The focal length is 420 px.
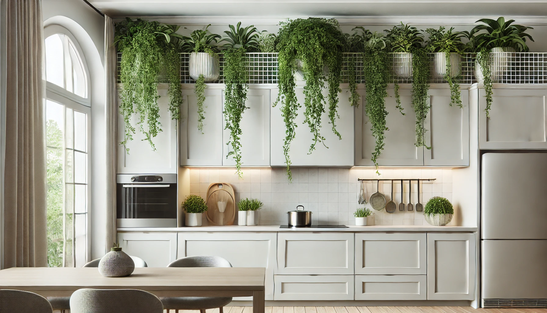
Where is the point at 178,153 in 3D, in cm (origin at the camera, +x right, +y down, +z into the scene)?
(-87, -3, 385)

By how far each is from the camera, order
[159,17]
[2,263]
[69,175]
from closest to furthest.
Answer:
[2,263], [69,175], [159,17]

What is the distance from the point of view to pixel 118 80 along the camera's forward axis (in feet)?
12.9

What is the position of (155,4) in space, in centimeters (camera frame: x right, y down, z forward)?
(-107, -137, 381)

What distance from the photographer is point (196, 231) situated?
3.78 m

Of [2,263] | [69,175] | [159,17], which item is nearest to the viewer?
[2,263]

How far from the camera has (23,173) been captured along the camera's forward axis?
2.55 m

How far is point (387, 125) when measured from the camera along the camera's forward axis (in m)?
3.89

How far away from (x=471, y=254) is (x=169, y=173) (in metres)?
2.80

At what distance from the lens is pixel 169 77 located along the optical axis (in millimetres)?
3758

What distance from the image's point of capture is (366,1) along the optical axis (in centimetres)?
375

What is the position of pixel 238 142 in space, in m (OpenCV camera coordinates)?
(-0.31, -0.13, 3.79)

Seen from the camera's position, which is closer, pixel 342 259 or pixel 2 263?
pixel 2 263

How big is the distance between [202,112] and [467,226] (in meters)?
2.63

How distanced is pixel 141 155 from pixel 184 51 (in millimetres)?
1069

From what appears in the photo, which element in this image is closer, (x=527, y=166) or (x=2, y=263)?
(x=2, y=263)

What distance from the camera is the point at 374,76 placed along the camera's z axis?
12.3 ft

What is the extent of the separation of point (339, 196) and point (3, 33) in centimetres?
311

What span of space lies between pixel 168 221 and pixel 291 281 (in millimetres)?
1235

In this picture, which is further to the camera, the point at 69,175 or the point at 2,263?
the point at 69,175

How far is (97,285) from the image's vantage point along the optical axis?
80.4 inches

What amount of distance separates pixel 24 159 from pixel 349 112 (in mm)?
2603

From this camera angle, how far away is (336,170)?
4301 millimetres
